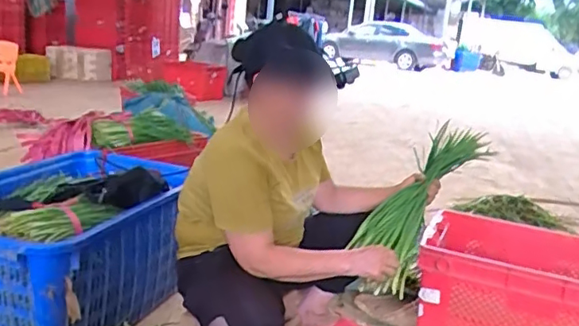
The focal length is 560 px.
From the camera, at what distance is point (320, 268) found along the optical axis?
131.9cm

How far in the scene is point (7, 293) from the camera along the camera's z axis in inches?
49.25

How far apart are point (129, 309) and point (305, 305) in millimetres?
496

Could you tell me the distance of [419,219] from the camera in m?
1.445

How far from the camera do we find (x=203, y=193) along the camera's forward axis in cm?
140.9

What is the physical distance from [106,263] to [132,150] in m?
0.975

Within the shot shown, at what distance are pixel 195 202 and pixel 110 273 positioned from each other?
0.275m

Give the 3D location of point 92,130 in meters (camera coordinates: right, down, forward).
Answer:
(-0.886, -0.145, 2.514)

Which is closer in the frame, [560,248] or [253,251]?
[253,251]

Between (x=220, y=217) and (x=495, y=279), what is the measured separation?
2.539ft

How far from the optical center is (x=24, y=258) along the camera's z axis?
1187mm

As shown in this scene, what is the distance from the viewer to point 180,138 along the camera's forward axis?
9.192ft

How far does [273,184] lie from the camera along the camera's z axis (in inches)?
52.86

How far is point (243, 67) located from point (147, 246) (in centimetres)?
59.1

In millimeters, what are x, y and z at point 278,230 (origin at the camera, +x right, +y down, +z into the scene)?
(-27, 170, 1394)

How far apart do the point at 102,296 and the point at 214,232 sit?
33.9 centimetres

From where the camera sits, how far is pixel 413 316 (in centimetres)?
179.1

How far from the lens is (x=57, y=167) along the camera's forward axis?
1883 millimetres

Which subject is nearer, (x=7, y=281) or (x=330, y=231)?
(x=7, y=281)

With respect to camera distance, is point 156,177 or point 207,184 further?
point 156,177

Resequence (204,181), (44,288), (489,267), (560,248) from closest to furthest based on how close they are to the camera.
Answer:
(44,288)
(204,181)
(489,267)
(560,248)

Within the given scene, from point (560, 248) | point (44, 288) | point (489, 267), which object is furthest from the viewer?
point (560, 248)

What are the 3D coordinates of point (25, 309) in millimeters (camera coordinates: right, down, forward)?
(-597, 332, 1266)
